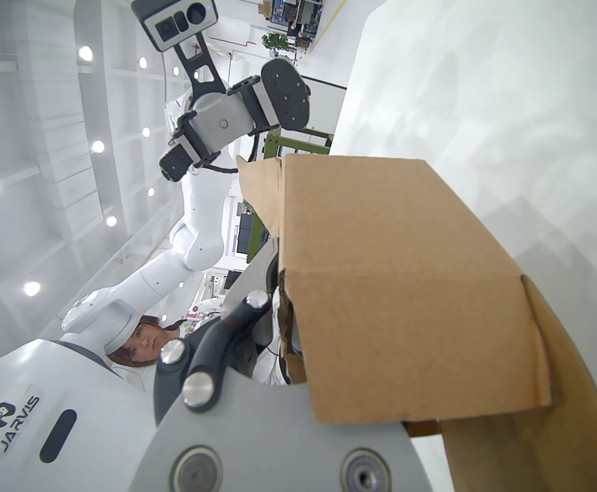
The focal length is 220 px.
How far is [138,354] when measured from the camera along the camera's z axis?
0.760 metres

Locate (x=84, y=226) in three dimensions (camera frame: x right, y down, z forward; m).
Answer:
(-3.828, -0.047, 3.816)

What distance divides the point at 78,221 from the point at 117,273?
1375mm

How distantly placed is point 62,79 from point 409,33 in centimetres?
483.9

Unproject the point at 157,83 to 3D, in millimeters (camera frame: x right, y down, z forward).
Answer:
(-2875, -3058, 4484)

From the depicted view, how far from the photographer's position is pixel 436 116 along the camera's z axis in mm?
213

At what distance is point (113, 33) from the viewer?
331.4cm

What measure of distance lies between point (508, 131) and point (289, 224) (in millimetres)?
174

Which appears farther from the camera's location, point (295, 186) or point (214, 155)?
point (214, 155)

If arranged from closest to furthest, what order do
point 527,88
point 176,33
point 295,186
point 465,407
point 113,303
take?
point 465,407, point 295,186, point 527,88, point 176,33, point 113,303

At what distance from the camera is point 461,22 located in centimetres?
18.7

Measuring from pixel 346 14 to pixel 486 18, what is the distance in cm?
312.4

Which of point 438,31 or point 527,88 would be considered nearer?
point 527,88

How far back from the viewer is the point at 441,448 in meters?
0.151

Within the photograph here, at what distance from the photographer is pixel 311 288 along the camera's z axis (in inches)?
2.51

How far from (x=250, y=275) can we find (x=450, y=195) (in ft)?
0.319

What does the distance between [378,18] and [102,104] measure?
16.396 feet

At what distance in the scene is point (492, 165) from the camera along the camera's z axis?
15.2 centimetres

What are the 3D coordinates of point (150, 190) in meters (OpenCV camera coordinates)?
(-3.414, -0.911, 5.148)

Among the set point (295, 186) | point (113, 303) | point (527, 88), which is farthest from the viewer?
point (113, 303)

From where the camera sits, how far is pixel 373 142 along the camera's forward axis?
333mm

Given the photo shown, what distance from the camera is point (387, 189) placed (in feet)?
0.334

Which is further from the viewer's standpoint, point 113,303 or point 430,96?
point 113,303
